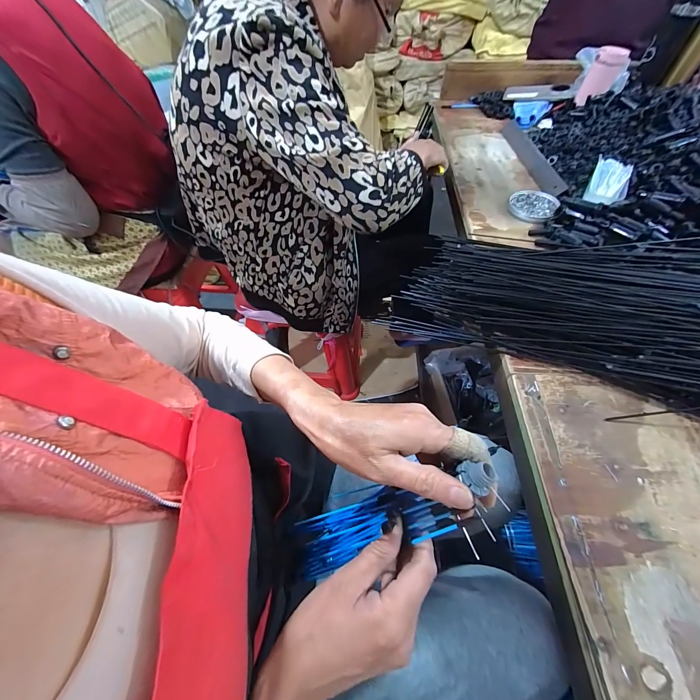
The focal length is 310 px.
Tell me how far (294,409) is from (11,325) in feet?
0.577

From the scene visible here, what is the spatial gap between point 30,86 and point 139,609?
29.95 inches

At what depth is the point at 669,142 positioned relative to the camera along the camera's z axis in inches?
22.86

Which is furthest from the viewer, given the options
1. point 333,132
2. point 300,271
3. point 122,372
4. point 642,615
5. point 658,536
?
point 300,271

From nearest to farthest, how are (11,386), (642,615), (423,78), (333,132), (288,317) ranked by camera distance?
(11,386)
(642,615)
(333,132)
(288,317)
(423,78)

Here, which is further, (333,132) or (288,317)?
(288,317)

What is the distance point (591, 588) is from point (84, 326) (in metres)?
0.451

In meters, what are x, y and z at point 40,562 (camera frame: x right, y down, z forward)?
(-0.141, 0.097, 0.140)

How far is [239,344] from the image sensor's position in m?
0.343

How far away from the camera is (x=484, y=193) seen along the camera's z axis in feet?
2.073

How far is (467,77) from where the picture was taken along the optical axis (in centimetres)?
84.8

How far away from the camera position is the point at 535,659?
0.295m

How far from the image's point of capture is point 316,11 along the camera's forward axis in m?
0.470

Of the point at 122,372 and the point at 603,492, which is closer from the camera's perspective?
the point at 122,372

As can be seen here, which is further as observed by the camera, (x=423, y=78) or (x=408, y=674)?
(x=423, y=78)

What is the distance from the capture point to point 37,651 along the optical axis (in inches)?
5.21

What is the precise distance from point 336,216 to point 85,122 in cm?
50.1

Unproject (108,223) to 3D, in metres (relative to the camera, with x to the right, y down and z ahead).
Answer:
(-0.550, -0.288, 0.703)

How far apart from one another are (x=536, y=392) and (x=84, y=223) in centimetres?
87.5

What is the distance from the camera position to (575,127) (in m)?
0.699

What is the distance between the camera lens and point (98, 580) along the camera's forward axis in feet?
0.518

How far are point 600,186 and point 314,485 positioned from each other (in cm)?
73.5

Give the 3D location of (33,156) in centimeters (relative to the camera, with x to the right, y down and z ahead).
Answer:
(-55.6, -34.0, 54.2)
